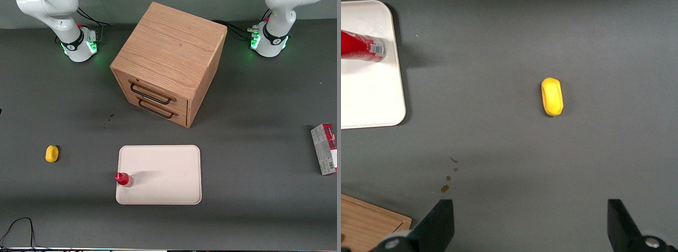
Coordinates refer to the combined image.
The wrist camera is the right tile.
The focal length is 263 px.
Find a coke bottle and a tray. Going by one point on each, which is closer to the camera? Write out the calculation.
Coke bottle: pixel (351, 45), depth ≈ 45.7 cm
Tray: pixel (361, 97), depth ≈ 57.6 cm
Depths: 45.7 < 57.6
Closer to the camera: coke bottle
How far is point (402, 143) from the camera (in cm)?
59.6
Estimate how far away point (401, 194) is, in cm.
61.4
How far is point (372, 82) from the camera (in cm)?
57.2
